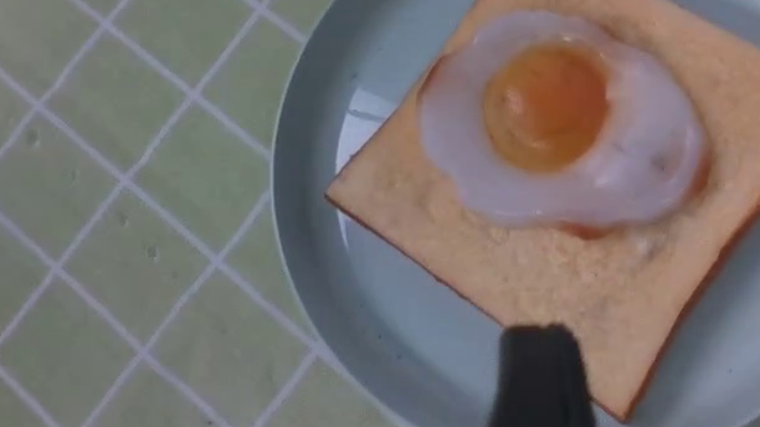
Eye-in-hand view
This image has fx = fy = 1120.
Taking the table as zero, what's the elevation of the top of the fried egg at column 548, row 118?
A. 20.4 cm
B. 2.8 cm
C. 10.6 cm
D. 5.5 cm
B

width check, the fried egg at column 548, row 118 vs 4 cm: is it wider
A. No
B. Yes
B

